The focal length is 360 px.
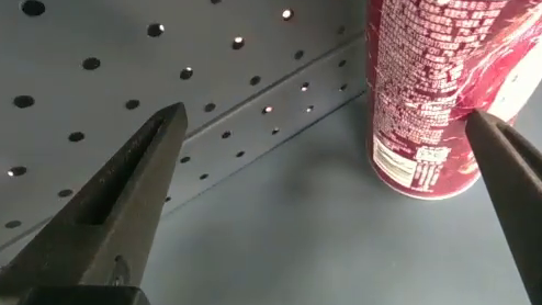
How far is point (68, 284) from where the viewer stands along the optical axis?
2.71 inches

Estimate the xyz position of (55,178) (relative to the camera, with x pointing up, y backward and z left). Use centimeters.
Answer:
(-1.1, -15.8, 9.1)

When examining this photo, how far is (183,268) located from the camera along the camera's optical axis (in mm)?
198

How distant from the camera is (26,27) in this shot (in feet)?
0.35

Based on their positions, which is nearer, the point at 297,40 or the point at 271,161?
the point at 297,40

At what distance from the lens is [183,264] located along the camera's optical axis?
0.655 ft

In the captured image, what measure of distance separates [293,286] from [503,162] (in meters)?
0.12

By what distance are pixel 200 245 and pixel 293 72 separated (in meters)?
0.11

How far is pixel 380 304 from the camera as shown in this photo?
0.554 feet

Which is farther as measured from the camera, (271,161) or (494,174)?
(271,161)

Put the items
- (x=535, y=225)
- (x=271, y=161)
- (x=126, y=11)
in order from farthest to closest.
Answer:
(x=271, y=161), (x=126, y=11), (x=535, y=225)

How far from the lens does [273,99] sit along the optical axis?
0.19m

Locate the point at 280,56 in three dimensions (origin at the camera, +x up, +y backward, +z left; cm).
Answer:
(4.6, -16.9, -0.5)

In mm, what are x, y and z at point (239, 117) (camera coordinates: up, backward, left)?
(18, -188, 16)

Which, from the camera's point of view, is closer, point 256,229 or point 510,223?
point 510,223

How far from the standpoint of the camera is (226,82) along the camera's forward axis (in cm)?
16.5

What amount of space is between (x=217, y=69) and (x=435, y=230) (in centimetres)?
13.3

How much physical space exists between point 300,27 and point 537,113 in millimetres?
153

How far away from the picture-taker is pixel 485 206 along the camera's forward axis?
179 mm

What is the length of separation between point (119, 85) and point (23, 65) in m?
0.03

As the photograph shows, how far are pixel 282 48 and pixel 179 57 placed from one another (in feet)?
0.16

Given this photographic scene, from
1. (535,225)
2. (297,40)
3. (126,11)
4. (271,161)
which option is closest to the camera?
(535,225)

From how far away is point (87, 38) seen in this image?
11.9 cm
